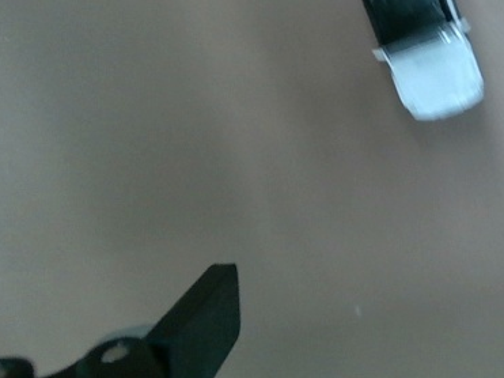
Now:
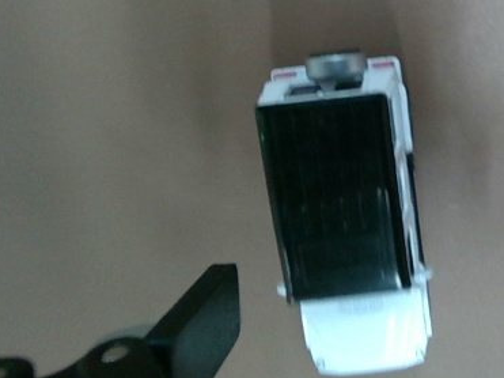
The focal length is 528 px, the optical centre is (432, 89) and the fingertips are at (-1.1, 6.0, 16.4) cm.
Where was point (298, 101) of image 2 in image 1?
out of view
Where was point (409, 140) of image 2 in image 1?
out of view
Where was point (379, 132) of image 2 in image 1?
out of view
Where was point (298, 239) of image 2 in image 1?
[379, 5]
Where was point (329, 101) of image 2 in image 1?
out of view
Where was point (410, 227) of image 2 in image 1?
out of view
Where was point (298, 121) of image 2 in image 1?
out of view
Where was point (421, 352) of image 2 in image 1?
[478, 88]
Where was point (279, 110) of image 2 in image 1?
out of view
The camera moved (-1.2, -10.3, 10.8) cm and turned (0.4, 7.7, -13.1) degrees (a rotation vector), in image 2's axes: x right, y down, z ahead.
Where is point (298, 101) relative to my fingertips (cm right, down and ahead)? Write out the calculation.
In image 1: out of view, so can't triangulate
Depth ~ 17.2 cm
Right of the camera = (x - centre x) * depth / focal length = (298 - 432) * 17.2 / 528 = -4.4 cm
Down from the camera = (y - centre y) * depth / focal length = (101 - 89) * 17.2 / 528 = 0.4 cm
Offset = (right, down, depth) - fingertips = (-4.4, 0.4, 17.2) - (-1.1, 6.0, 16.4) = (-3.3, -5.6, 0.8) cm
Between the fingers? no
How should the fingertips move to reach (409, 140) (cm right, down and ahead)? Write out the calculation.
In image 1: out of view, so can't triangulate
Depth ~ 20.9 cm
Right of the camera = (x - centre x) * depth / focal length = (409 - 432) * 20.9 / 528 = -0.9 cm
Down from the camera = (y - centre y) * depth / focal length = (140 - 89) * 20.9 / 528 = 2.0 cm
Offset = (right, down, depth) - fingertips = (-0.9, 2.0, 20.9) - (-1.1, 6.0, 16.4) = (0.2, -4.0, 4.5) cm
Between the fingers? no
